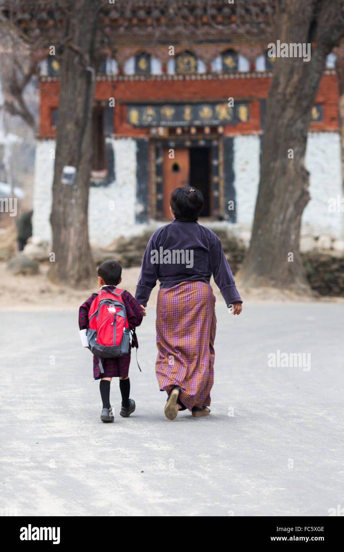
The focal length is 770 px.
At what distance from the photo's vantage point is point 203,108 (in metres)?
22.6

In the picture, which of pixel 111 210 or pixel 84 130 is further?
pixel 111 210

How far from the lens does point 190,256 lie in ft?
19.2

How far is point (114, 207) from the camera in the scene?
2288 centimetres

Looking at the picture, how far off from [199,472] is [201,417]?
5.11ft

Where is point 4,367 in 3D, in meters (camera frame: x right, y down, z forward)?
(-1.74, 0.94, 8.02)

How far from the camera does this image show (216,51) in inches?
891

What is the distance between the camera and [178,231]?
5.88 meters

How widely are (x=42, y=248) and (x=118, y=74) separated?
5.57m

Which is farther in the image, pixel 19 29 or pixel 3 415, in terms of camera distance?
pixel 19 29

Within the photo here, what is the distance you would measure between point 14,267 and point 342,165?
1371 centimetres

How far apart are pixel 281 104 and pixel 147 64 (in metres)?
8.33

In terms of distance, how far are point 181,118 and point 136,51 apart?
2.36 metres

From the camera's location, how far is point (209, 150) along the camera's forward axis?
78.1 ft

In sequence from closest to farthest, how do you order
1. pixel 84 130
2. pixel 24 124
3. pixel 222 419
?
1. pixel 222 419
2. pixel 84 130
3. pixel 24 124

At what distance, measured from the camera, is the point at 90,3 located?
15969 millimetres

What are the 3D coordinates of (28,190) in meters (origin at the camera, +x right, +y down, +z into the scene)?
(-11.44, -6.85, 61.62)

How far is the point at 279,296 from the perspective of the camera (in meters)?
15.0

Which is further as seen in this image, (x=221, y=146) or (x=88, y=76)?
(x=221, y=146)

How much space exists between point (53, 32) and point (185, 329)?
58.9ft

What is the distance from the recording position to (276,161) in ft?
50.8

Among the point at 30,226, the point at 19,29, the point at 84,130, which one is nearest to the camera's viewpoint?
the point at 84,130

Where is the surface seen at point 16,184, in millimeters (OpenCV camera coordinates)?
(-12167, -7145, 60344)
